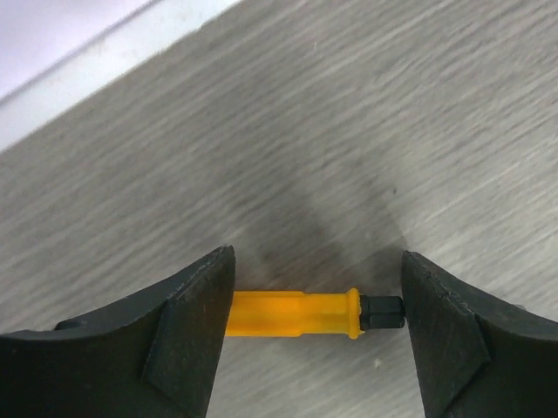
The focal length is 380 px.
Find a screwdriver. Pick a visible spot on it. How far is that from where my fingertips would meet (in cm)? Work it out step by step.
Where the fingertips would meet: pixel (316, 256), depth ≈ 14.9 cm
Screwdriver: pixel (270, 313), depth ≈ 13.4 cm
Ahead = object depth − fingertip depth = 13.4 − 14.9 = -1.5 cm
Right of the fingertips ≈ -1.6 cm
Down from the fingertips ≈ 1.8 cm
Straight-line distance = √(ahead² + right² + down²) = √((-1.5)² + (-1.6)² + 1.8²) = 2.8 cm
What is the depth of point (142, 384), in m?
0.073
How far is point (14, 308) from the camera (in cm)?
15.8
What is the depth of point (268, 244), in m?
0.150
